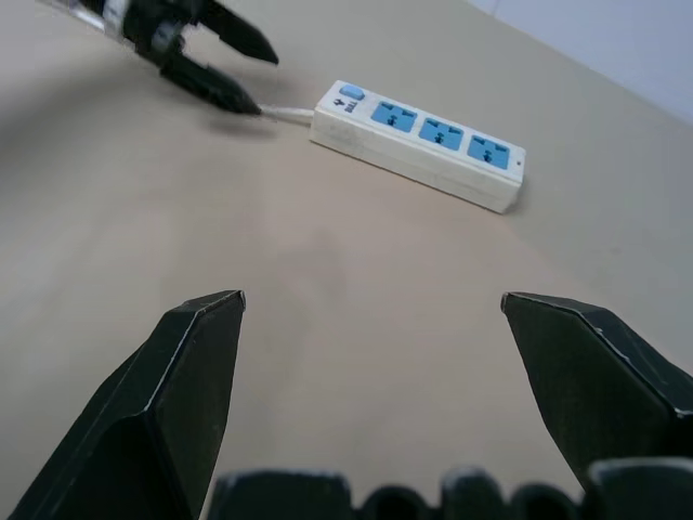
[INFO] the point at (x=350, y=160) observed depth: 359 mm
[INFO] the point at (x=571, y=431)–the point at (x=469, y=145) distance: 298 mm
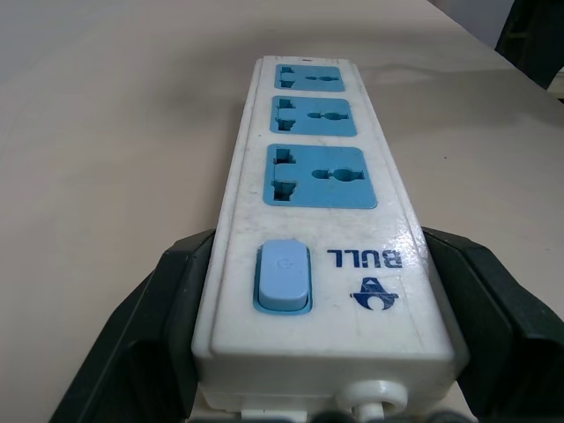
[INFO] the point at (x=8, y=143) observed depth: 167 mm
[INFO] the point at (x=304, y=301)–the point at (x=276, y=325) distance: 8 mm
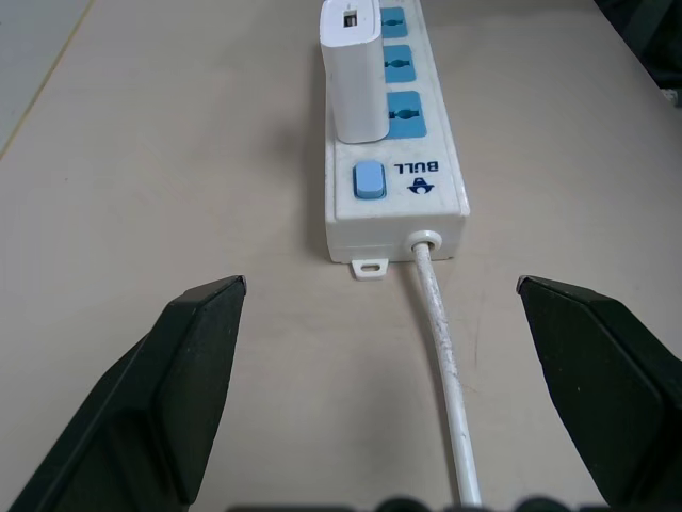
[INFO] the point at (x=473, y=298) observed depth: 179 mm
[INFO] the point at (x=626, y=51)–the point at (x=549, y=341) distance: 277 mm
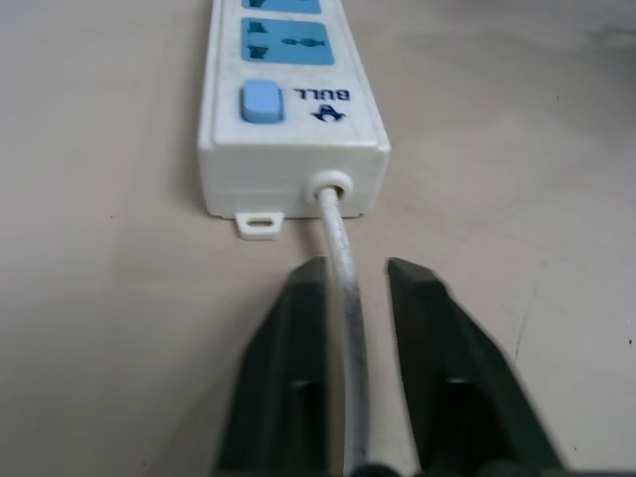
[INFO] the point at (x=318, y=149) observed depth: 112 mm
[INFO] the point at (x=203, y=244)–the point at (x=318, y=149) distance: 48 mm
